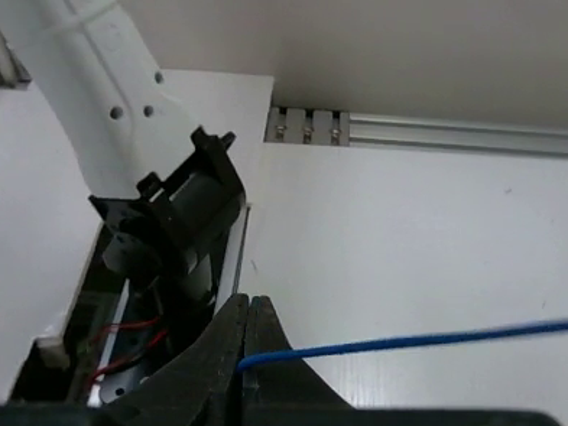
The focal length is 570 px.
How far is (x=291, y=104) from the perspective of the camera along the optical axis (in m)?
0.652

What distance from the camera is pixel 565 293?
0.459 meters

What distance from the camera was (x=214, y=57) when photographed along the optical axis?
0.623 meters

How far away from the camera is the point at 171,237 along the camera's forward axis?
1.080ft

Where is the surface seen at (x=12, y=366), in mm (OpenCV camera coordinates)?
(-199, 112, 405)

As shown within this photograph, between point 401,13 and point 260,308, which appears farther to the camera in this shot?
point 401,13

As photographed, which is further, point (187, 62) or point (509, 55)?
point (187, 62)

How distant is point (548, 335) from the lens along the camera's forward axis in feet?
1.423

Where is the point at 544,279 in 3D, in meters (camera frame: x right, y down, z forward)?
(0.215, 0.055, 0.469)

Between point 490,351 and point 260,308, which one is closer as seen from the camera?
point 260,308

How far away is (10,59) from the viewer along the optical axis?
628 millimetres

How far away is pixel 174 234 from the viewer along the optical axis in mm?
331

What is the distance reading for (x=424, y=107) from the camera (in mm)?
637

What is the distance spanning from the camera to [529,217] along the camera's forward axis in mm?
514

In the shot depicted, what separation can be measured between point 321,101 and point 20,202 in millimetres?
334

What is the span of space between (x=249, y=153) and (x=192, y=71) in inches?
5.80

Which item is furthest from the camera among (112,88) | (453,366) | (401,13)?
(401,13)

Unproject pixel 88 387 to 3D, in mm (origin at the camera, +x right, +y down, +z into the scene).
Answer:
(-138, 124, 393)

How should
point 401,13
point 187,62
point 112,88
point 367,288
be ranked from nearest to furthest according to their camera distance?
point 112,88 < point 367,288 < point 401,13 < point 187,62

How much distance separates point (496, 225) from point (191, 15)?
36.7 cm

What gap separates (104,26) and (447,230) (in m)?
0.338

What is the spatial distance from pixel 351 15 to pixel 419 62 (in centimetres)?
8.9

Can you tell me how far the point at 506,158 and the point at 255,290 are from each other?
29.2cm
